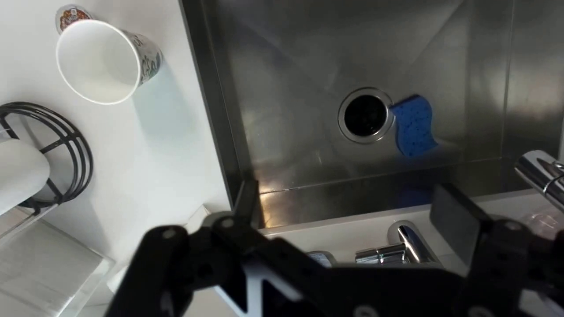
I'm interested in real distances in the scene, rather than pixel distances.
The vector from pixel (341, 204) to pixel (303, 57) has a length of 0.296 m.
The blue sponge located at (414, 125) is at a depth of 0.653 m.
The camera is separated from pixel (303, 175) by 0.710 m.
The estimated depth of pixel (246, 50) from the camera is 0.616 m.
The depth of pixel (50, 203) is 0.505 m.
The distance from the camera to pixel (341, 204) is 0.641 m.
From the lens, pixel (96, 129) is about 0.486 m away.
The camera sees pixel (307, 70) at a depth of 0.631 m.
